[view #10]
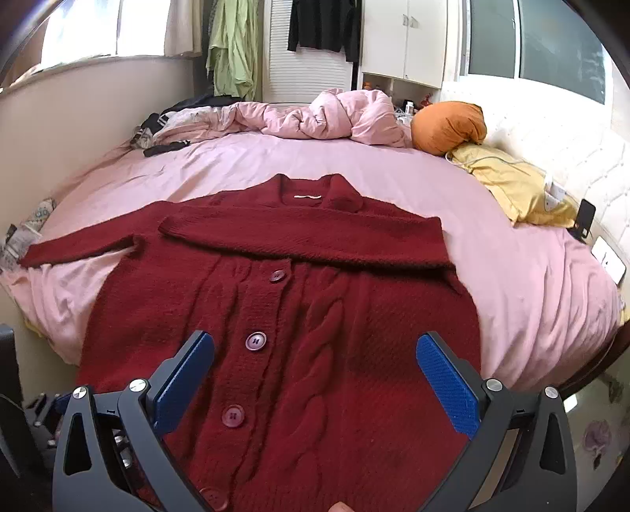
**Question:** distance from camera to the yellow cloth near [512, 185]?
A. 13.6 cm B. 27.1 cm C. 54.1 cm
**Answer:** C. 54.1 cm

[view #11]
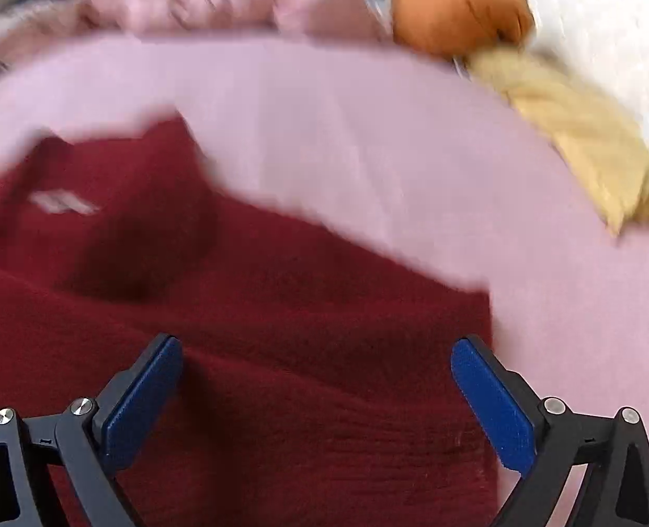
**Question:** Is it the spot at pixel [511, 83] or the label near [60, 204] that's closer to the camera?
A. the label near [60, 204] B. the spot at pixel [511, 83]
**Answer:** A. the label near [60, 204]

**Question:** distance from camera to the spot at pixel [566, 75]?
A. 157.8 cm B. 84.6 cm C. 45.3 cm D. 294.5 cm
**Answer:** C. 45.3 cm

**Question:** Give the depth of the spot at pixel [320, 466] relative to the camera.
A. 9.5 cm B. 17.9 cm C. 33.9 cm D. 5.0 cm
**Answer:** A. 9.5 cm

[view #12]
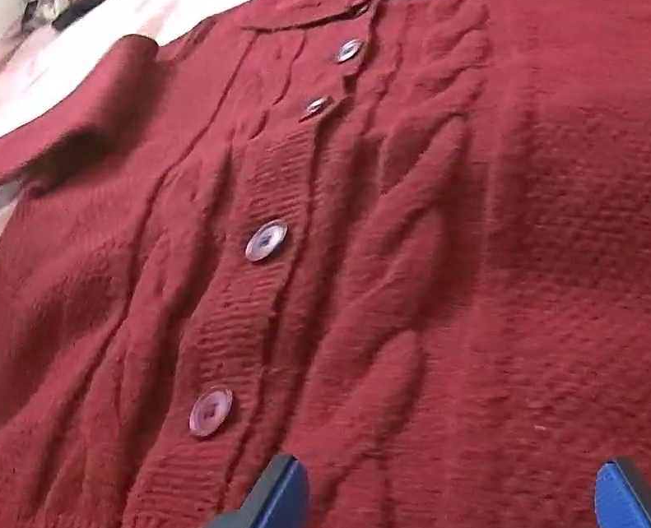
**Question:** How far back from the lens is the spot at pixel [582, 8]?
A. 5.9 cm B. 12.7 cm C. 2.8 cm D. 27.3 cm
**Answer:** D. 27.3 cm

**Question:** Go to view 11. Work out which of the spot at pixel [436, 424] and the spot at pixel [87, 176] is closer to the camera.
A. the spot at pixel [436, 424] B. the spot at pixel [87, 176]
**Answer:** A. the spot at pixel [436, 424]

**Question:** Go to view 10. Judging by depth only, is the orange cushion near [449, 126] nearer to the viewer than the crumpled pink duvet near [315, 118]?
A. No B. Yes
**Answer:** B. Yes

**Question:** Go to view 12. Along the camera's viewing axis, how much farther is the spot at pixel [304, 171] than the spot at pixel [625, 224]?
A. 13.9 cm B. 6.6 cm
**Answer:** B. 6.6 cm

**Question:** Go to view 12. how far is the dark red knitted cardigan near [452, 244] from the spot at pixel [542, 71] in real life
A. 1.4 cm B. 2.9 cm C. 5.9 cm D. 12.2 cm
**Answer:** D. 12.2 cm

